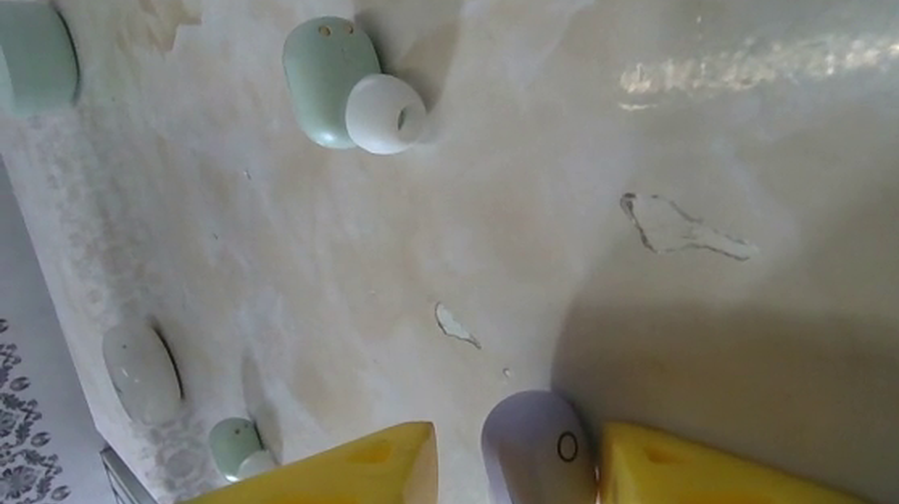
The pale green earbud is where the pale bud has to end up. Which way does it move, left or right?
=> Right.
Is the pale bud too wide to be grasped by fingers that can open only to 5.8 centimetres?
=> No.
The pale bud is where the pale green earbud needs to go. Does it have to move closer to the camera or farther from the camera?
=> Farther.
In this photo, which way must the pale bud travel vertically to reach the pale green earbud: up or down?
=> Up.
